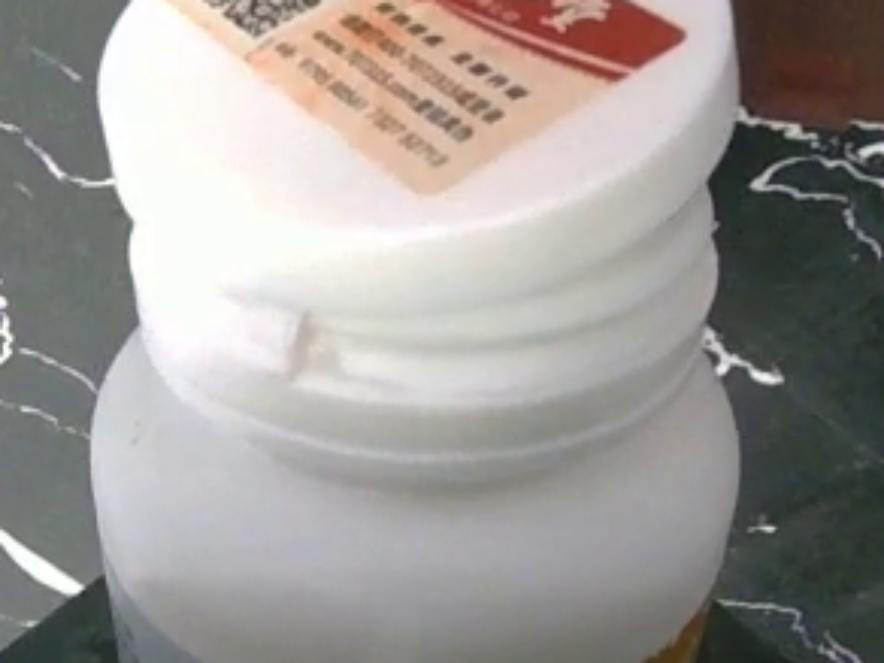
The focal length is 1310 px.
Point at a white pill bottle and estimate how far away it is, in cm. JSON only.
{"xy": [413, 443], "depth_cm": 7.9}
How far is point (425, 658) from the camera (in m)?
0.086
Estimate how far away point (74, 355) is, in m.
0.188
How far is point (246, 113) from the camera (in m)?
0.075
